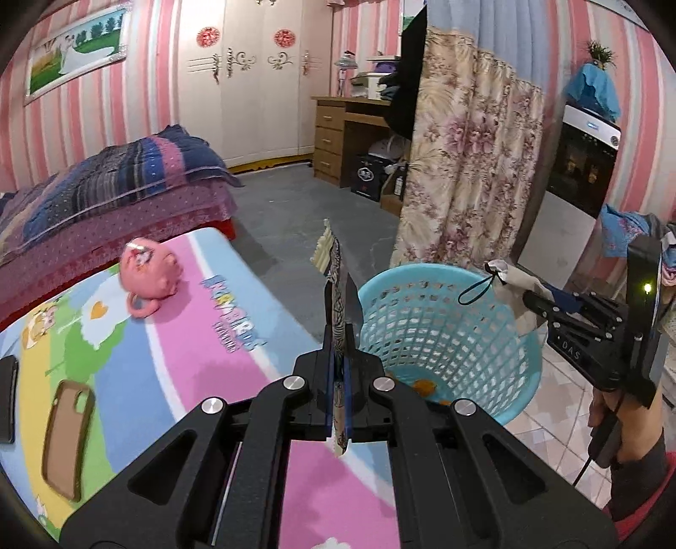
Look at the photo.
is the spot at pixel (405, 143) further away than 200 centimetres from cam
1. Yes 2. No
2

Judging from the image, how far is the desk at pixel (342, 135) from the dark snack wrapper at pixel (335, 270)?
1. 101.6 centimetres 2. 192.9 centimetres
2

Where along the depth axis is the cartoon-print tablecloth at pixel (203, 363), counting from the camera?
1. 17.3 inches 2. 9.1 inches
2

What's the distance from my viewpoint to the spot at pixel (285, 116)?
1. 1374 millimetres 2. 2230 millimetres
2

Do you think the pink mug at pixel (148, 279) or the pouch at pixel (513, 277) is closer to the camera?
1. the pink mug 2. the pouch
2

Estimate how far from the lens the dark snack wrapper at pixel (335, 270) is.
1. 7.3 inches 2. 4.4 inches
2

